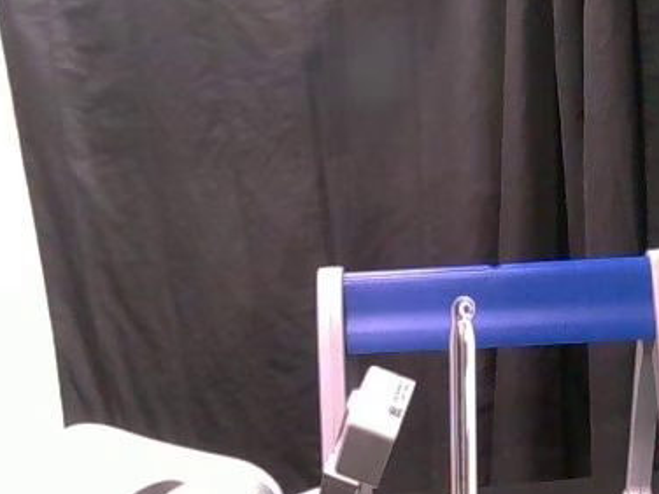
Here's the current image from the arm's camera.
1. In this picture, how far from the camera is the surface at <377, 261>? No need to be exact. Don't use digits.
one hundred twenty-nine centimetres
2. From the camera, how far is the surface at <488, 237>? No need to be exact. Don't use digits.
one hundred fourteen centimetres
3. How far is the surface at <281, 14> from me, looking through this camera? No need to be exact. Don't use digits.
one hundred thirty-three centimetres
